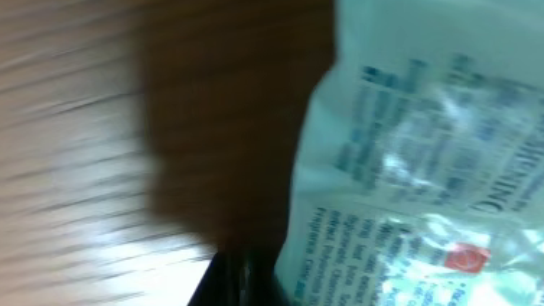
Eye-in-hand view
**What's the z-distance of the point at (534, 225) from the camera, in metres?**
Depth: 0.091 metres.

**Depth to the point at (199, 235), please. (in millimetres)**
95 millimetres or so.

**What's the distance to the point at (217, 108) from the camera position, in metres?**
I'd say 0.084 metres.

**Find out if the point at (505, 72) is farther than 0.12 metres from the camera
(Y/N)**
N

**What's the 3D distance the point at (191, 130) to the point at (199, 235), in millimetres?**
It's about 23 millimetres.

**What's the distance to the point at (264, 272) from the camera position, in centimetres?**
That's 8.4 centimetres.

